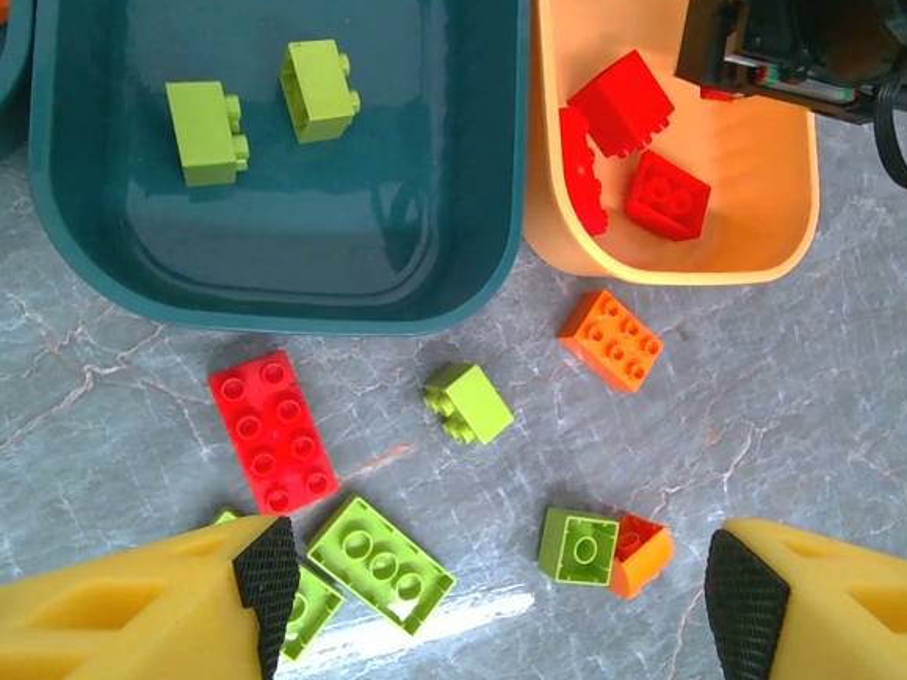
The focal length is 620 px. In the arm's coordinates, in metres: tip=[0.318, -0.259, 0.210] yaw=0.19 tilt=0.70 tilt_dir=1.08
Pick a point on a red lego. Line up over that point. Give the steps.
Red lego: at (259, 395)
Where the gripper would land: (304, 434)
Gap right in the picture ≈ -0.018 m
Gap up in the picture ≈ 0.017 m
Picture right, in the arm's axes = (cos(yaw), sin(yaw)) = (cos(0.19), sin(0.19)) = (0.982, 0.189)
Picture up, in the arm's axes = (-sin(yaw), cos(yaw)) = (-0.189, 0.982)
Move = gap right × picture right + gap up × picture up = -0.018 × (0.982, 0.189) + 0.017 × (-0.189, 0.982) = (-0.021, 0.013) m
Goal = tip + move = (0.318, -0.259) + (-0.021, 0.013) = (0.297, -0.246) m
Length of the move = √((-0.021)² + 0.013²) = 0.025 m
Lined up already (within 0.02 m)? 0.025 ≥ 0.02, so no
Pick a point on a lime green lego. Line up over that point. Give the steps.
Lime green lego: at (361, 550)
Where the gripper would land: (304, 434)
Gap right in the picture ≈ 0.025 m
Gap up in the picture ≈ -0.053 m
Picture right, in the arm's axes = (cos(yaw), sin(yaw)) = (cos(0.19), sin(0.19)) = (0.982, 0.189)
Picture up, in the arm's axes = (-sin(yaw), cos(yaw)) = (-0.189, 0.982)
Move = gap right × picture right + gap up × picture up = 0.025 × (0.982, 0.189) + (-0.053) × (-0.189, 0.982) = (0.035, -0.047) m
Goal = tip + move = (0.318, -0.259) + (0.035, -0.047) = (0.353, -0.306) m
Length of the move = √(0.035² + (-0.047)²) = 0.059 m
Lined up already (within 0.02 m)? 0.059 ≥ 0.02, so no
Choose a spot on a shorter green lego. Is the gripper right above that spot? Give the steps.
Shorter green lego: at (580, 539)
Where the gripper would land: (304, 434)
Gap right in the picture ≈ 0.130 m
Gap up in the picture ≈ -0.060 m
Picture right, in the arm's axes = (cos(yaw), sin(yaw)) = (cos(0.19), sin(0.19)) = (0.982, 0.189)
Picture up, in the arm's axes = (-sin(yaw), cos(yaw)) = (-0.189, 0.982)
Move = gap right × picture right + gap up × picture up = 0.130 × (0.982, 0.189) + (-0.060) × (-0.189, 0.982) = (0.139, -0.034) m
Goal = tip + move = (0.318, -0.259) + (0.139, -0.034) = (0.457, -0.293) m
Length of the move = √(0.139² + (-0.034)²) = 0.143 m
Lined up (within 0.02 m)? 0.143 ≥ 0.02, so no
